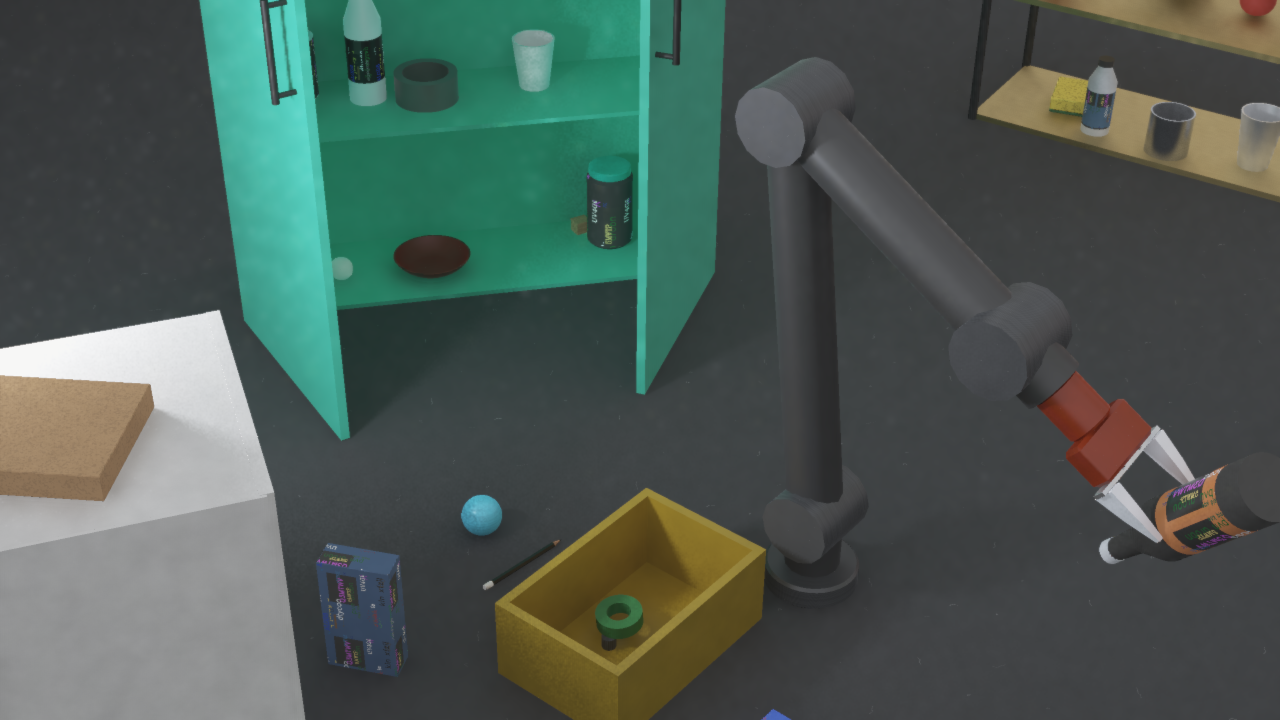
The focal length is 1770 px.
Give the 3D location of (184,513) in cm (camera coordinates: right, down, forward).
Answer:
(-40.4, 13.6, 156.5)

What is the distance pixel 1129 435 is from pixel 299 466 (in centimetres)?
123.5

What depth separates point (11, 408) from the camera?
1.65 meters

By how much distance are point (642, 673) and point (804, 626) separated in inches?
11.66

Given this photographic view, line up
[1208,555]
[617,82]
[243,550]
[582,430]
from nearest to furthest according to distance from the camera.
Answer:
[243,550], [1208,555], [582,430], [617,82]

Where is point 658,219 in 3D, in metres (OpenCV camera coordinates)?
(0.028, -0.211, 2.657)

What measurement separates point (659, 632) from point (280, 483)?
712 mm

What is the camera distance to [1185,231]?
10.557ft

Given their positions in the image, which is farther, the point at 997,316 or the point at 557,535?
the point at 557,535

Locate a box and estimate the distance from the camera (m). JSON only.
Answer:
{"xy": [362, 609], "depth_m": 2.207}

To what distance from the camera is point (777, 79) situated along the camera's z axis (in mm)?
2037

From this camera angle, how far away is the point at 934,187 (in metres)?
3.35

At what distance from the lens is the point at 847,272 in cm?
308.9

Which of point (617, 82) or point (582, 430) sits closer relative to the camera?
point (582, 430)

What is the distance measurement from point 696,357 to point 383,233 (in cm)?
65.5

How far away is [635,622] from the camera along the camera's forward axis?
7.504ft

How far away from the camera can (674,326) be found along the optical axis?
9.436ft

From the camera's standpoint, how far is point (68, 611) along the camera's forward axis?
5.182 feet
